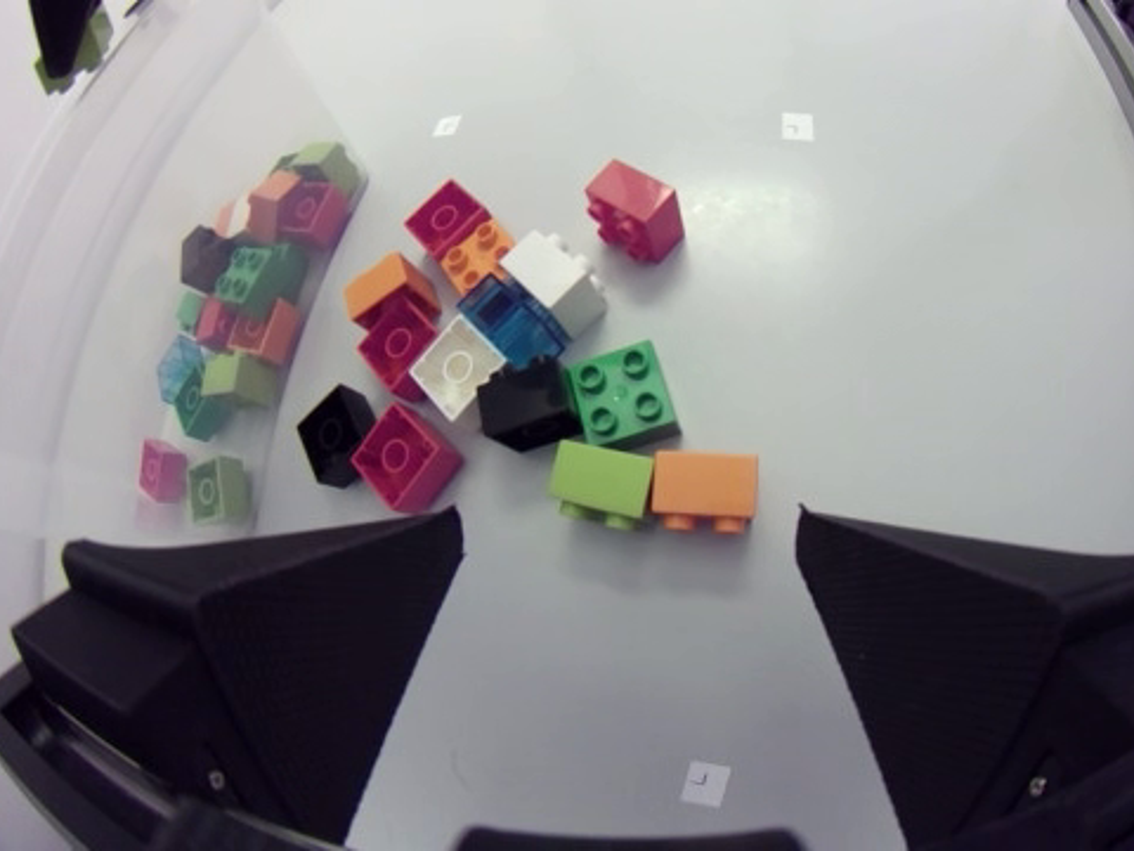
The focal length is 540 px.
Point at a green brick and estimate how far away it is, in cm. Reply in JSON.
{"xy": [598, 476], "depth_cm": 16.5}
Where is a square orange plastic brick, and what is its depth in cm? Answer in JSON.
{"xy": [705, 481], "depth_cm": 15.8}
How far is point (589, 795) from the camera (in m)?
0.16
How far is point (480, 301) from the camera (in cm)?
19.5
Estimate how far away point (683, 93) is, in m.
0.25
